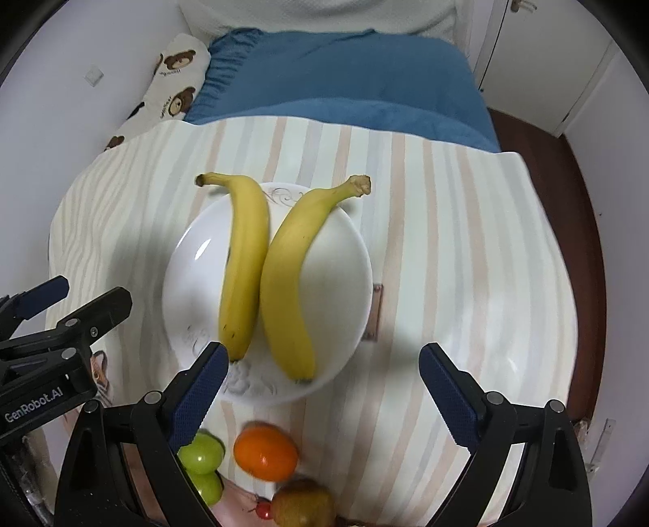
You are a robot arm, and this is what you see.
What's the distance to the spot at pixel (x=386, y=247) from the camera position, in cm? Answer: Approximately 21.8 centimetres.
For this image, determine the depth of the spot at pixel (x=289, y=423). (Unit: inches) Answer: Approximately 7.8 inches.
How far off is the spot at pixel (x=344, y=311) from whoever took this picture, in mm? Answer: Approximately 200 millimetres.
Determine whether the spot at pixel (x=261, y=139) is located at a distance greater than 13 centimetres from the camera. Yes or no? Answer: Yes.
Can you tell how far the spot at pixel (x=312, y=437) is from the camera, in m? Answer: Approximately 0.192 metres.
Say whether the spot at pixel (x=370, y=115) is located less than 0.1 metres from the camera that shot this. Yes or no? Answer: No.
